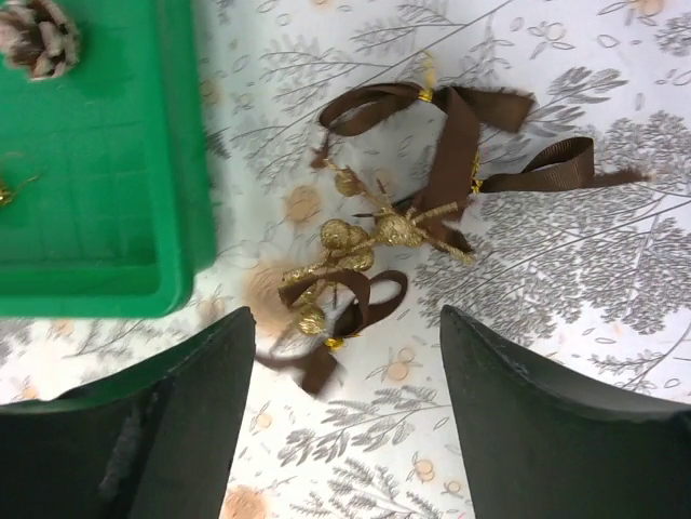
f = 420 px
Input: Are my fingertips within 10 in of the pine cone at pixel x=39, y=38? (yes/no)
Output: Yes.
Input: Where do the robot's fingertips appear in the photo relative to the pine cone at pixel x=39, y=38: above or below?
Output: In the photo, the robot's fingertips are below the pine cone at pixel x=39, y=38.
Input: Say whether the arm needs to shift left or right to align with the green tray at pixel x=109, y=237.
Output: That's left.
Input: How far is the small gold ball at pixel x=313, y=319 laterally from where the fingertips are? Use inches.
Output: For the small gold ball at pixel x=313, y=319: 0.7 in to the left.
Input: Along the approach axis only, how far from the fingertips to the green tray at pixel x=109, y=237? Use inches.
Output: Still 3.8 in.
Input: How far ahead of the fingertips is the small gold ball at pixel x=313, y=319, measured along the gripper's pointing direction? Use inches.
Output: Looks like 1.5 in.
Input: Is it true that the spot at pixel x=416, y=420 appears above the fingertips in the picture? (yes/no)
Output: No.
